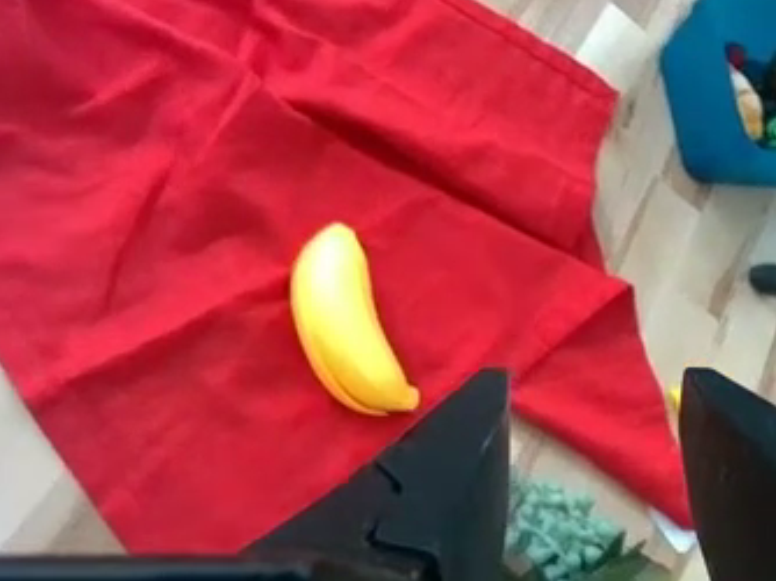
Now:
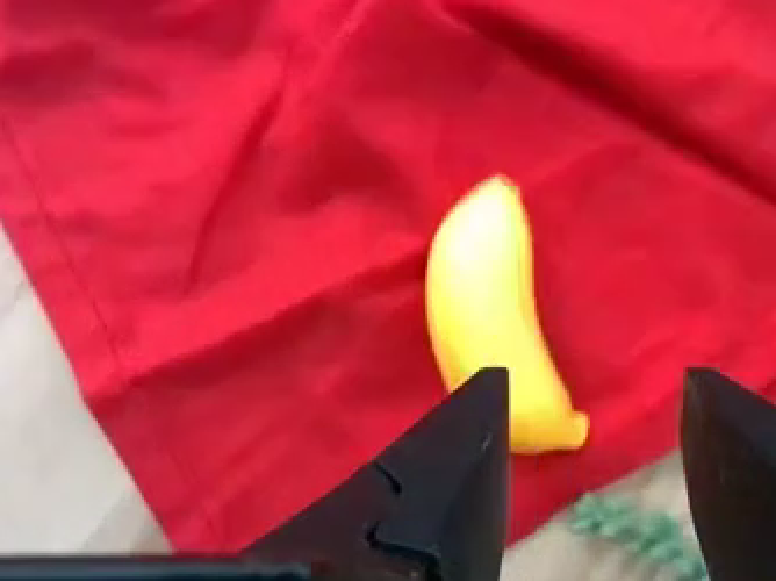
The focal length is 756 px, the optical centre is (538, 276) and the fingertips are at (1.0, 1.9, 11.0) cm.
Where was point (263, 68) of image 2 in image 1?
[155, 151]
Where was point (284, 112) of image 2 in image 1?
[175, 182]
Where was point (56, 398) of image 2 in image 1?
out of view
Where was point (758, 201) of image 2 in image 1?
[519, 233]
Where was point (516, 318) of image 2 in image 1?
[365, 321]
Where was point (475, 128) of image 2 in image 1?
[317, 190]
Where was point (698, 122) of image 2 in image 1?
[473, 182]
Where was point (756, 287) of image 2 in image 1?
[524, 292]
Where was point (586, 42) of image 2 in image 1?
[392, 130]
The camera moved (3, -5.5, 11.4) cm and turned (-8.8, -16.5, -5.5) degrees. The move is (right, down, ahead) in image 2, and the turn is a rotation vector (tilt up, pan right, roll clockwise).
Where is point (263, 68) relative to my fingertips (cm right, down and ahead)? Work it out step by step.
In image 1: (155, 151)
Lens distortion: small
With the camera's turn undone = (155, 151) rotated by (8.8, 16.5, 5.5) degrees = (408, 20)
Parallax in x = 408 - 263 = 145 px
Pixels from centre = 408 - 538 = -130 px
Depth = (focal length * move right - pixels from centre * move ahead) / parallax = (756 * 3 - (-130) * 11.4) / 145 = (2268 - (-1482)) / 145 = 3750 / 145 = 25.9 cm
Right of the camera = (x - centre x) * depth / focal length = (263 - 538) * 25.9 / 756 = -9.4 cm
Down from the camera = (y - centre y) * depth / focal length = (68 - 276) * 25.9 / 756 = -7.1 cm
From the fingertips = (right, down, depth) - fingertips = (-9.4, -7.1, 25.9) - (1.0, 1.9, 11.0) = (-10.4, -9.0, 14.9) cm
Between the fingers? no
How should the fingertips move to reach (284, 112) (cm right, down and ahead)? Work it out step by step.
In image 1: (175, 182)
Lens distortion: small
With the camera's turn undone = (175, 182) rotated by (8.8, 16.5, 5.5) degrees = (424, 51)
Parallax in x = 424 - 284 = 140 px
Pixels from centre = 424 - 538 = -114 px
Depth = (focal length * move right - pixels from centre * move ahead) / parallax = (756 * 3 - (-114) * 11.4) / 140 = (2268 - (-1299.6)) / 140 = 3567.6 / 140 = 25.5 cm
Right of the camera = (x - centre x) * depth / focal length = (284 - 538) * 25.5 / 756 = -8.6 cm
Down from the camera = (y - centre y) * depth / focal length = (112 - 276) * 25.5 / 756 = -5.5 cm
From the fingertips = (right, down, depth) - fingertips = (-8.6, -5.5, 25.5) - (1.0, 1.9, 11.0) = (-9.6, -7.4, 14.5) cm
Between the fingers? no
